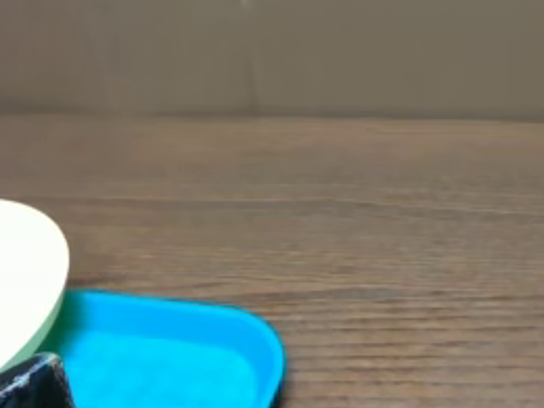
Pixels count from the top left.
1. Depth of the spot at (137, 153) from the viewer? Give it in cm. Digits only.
59.9
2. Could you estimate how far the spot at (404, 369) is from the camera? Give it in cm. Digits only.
35.0
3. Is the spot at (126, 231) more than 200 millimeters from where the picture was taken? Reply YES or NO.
YES.
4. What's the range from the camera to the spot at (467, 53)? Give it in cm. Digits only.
55.4
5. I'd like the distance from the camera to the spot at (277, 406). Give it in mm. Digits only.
342
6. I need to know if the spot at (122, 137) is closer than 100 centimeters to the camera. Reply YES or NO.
YES.
